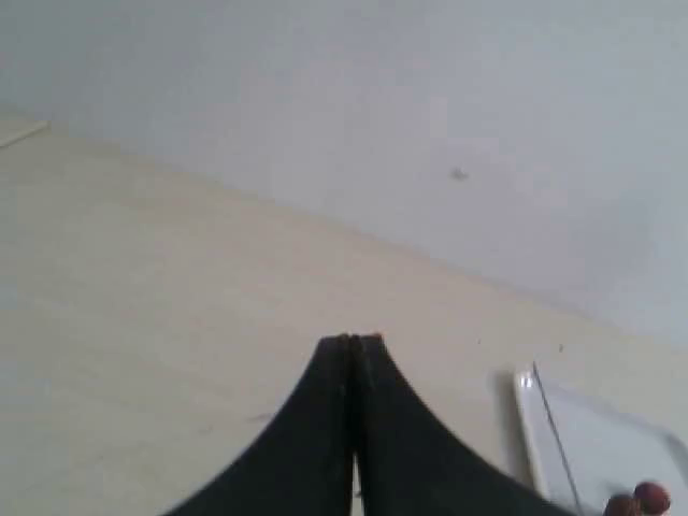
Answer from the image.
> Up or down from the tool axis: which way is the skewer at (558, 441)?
It's down in the gripper's frame.
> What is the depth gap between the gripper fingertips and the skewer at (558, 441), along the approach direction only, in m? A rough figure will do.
0.28 metres ahead.
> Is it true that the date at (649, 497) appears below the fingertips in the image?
Yes.
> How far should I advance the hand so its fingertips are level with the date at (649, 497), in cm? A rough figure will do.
22 centimetres or so.
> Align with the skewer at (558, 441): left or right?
Right, as far as I can tell.
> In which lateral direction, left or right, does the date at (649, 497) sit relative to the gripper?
Right, no doubt.
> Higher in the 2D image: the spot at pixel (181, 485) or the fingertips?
In the 2D image, the fingertips appear higher than the spot at pixel (181, 485).
